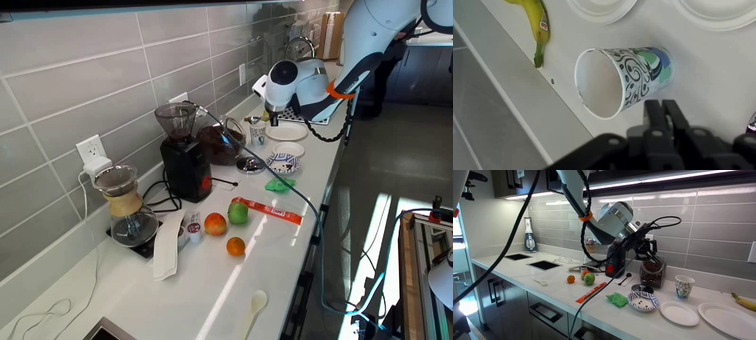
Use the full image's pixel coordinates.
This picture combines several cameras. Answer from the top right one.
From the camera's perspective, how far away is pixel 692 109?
40.5cm

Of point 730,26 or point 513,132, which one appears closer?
point 730,26

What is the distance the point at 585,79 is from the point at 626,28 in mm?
116

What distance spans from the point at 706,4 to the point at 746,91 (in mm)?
109

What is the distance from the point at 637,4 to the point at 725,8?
131 millimetres

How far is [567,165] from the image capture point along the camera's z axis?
10.5 cm

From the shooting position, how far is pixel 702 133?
0.13 metres

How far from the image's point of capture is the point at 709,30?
364 mm

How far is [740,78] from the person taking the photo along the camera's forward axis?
0.35 metres

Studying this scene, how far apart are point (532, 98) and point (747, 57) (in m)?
0.42

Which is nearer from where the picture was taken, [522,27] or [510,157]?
[510,157]

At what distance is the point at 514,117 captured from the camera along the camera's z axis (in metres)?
0.58

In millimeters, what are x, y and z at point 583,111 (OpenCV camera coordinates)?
(-40, 52, 592)

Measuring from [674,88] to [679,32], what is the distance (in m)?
0.08

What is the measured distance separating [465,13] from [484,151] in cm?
43.2

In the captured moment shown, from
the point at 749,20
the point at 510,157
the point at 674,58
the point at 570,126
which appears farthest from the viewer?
the point at 570,126

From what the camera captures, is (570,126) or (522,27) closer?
(570,126)

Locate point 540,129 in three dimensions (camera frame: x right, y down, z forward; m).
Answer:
(-0.119, 0.084, 0.566)

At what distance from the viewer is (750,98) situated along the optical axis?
1.127 feet

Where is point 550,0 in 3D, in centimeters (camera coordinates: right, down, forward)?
(-10.3, -16.2, 59.3)

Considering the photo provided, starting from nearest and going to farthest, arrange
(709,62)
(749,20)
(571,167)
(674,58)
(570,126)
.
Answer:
(571,167)
(749,20)
(709,62)
(674,58)
(570,126)

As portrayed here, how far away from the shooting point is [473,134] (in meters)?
0.53

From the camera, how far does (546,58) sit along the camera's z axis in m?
0.65
